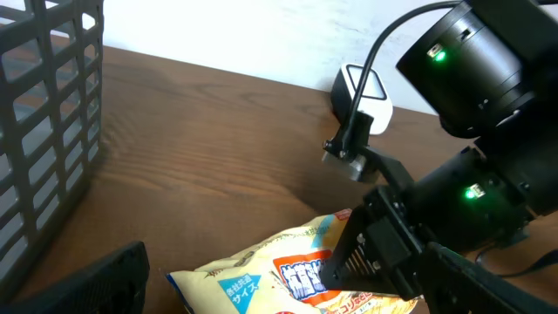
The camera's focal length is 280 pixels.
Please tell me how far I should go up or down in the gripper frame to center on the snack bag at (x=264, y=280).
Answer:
Down 0.12 m.
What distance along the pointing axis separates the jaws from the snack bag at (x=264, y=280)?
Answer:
Roughly 0.09 m.
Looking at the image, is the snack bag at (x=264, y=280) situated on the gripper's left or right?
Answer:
Left.
